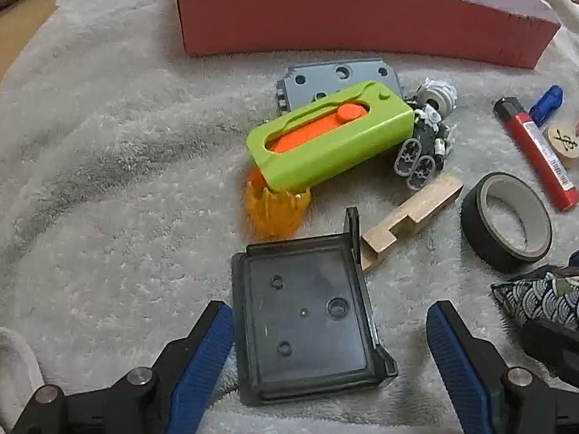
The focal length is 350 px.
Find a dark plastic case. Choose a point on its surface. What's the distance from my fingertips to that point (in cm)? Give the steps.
Where the fingertips would meet: at (327, 304), depth ≈ 13.1 cm
Dark plastic case: at (306, 321), depth ≈ 11.6 cm
Ahead = object depth - fingertip depth = 11.6 - 13.1 = -1.5 cm
Right of the fingertips ≈ -0.7 cm
Down from the fingertips ≈ 0.2 cm
Distance = √(ahead² + right² + down²) = √((-1.5)² + (-0.7)² + 0.2²) = 1.7 cm
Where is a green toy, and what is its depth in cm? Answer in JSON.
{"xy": [329, 136], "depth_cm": 13.8}
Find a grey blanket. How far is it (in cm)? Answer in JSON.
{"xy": [104, 185], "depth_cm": 13.4}
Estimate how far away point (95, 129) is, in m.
0.134
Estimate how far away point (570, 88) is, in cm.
22.9
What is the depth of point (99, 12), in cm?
19.6
